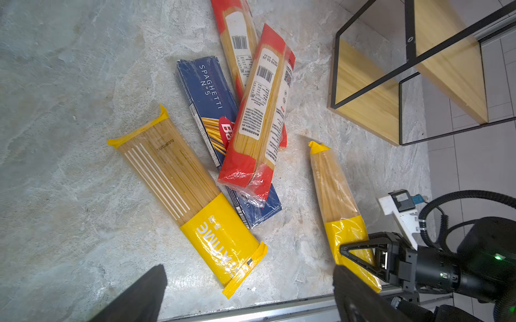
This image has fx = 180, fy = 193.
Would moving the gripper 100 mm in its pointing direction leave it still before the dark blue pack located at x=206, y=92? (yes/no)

yes

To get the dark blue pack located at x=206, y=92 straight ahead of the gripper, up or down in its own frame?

up

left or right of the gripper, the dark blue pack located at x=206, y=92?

left

